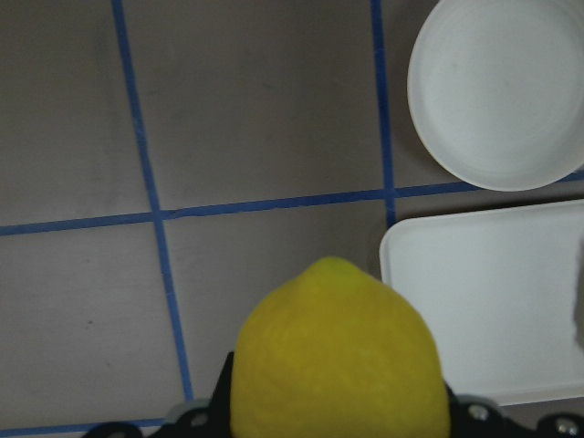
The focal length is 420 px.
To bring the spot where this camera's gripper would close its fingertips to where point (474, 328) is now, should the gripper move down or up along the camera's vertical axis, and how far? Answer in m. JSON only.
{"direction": "down", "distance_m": 0.060}

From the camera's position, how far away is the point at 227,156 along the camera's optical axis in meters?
0.421

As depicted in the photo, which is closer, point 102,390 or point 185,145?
point 185,145

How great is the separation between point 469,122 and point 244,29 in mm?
232

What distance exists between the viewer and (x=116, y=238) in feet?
1.448

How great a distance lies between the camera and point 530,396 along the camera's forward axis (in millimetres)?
472

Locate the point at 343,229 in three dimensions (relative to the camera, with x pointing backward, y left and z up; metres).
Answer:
(-0.436, -0.051, -0.011)

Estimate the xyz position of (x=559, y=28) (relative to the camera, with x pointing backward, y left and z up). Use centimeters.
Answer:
(-38.9, -24.5, 17.6)

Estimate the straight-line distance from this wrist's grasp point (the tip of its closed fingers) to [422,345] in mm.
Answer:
63

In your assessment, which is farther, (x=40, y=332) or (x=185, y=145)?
(x=40, y=332)

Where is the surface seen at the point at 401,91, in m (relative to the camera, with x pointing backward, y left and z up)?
(-0.407, -0.103, 0.122)

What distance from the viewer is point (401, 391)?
0.096 meters

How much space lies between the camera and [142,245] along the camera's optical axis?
0.443 m

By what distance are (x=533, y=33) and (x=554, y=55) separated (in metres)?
0.029

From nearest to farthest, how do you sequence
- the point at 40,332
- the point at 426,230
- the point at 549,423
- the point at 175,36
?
the point at 549,423 → the point at 175,36 → the point at 426,230 → the point at 40,332

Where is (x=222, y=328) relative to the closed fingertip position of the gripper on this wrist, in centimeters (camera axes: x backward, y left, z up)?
(-30.2, 9.0, -6.1)

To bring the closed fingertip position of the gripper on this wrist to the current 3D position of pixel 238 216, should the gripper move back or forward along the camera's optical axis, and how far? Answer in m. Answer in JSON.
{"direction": "forward", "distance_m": 0.274}

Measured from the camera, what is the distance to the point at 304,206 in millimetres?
432

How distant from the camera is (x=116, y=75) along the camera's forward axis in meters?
0.406

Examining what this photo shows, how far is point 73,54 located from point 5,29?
0.221ft

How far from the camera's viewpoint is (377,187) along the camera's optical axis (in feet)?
1.400

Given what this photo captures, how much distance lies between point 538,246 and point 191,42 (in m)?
0.401

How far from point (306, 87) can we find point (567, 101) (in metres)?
0.250

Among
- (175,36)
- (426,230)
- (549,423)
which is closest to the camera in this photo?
(549,423)

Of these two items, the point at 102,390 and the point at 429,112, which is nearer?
the point at 429,112

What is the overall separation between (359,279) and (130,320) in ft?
1.337

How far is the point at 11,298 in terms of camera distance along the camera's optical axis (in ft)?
1.503
